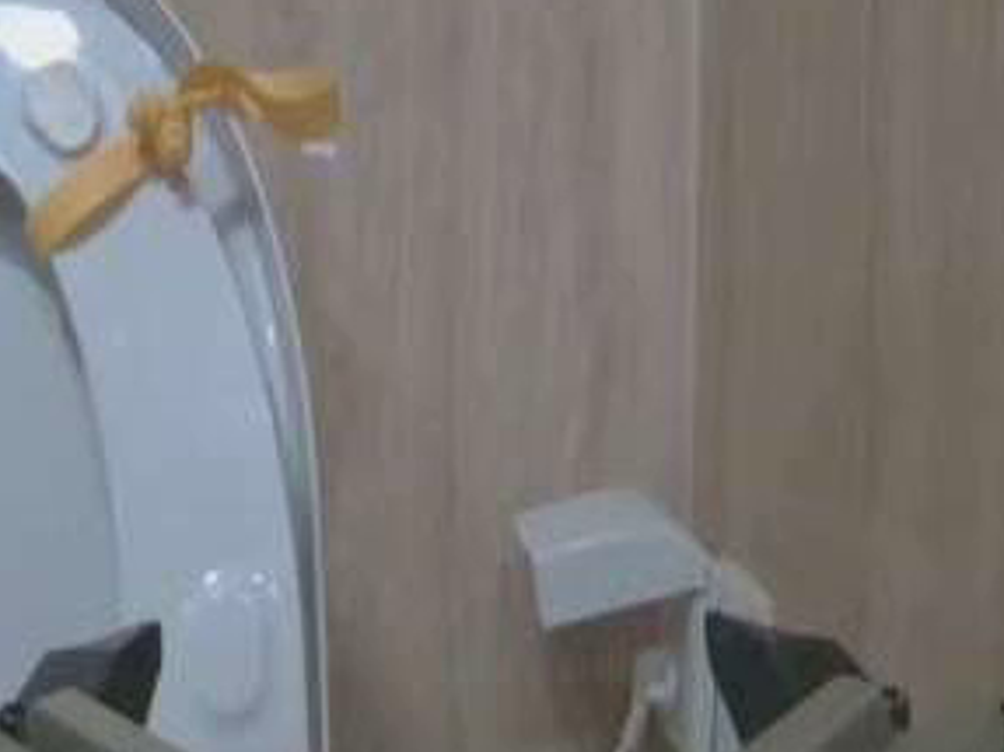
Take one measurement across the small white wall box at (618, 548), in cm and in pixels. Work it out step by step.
Actual size ≈ 10.1 cm
Edge pixels: (533, 570), (685, 531)
Size in the image = sqrt((685 - 533)^2 + (570 - 531)^2) = 157 px
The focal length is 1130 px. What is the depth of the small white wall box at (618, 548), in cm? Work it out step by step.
Distance from the camera = focal length * actual size / size in the image = 1130 * 10.1 / 157 = 72.7 cm
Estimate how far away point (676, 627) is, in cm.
73.5
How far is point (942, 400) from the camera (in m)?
0.53
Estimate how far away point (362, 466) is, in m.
0.83
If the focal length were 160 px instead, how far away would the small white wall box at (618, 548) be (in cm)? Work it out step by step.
Distance from the camera = focal length * actual size / size in the image = 160 * 10.1 / 157 = 10.3 cm
